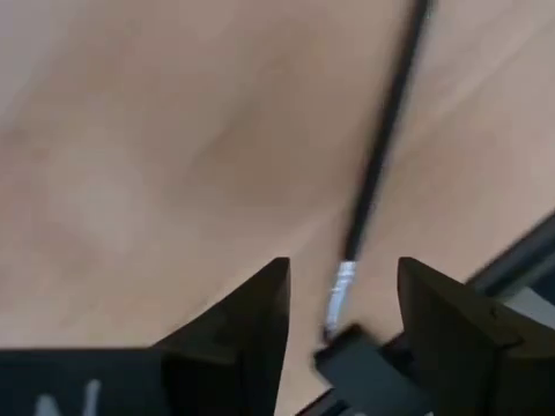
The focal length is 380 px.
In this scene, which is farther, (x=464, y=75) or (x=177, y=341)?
(x=464, y=75)

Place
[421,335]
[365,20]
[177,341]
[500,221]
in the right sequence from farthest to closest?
[500,221], [365,20], [421,335], [177,341]

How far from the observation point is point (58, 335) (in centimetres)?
16.1

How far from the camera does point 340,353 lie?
6.29 inches

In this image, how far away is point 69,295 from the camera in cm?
15.3

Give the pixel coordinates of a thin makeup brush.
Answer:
(384, 150)

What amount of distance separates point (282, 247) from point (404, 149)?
0.190ft

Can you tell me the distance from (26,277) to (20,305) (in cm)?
1.4

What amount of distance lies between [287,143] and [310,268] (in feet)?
0.17

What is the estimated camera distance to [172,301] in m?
0.15

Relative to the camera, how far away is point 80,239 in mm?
143

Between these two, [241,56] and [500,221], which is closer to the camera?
[241,56]

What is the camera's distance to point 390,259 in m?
0.15

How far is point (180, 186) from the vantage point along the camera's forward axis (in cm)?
13.4

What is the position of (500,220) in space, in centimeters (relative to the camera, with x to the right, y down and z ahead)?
(8.8, 0.5, 14.0)

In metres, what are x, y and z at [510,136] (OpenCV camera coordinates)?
(0.083, -0.026, 0.126)

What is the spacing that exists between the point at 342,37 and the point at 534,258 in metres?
0.12

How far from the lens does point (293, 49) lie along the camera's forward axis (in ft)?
0.38
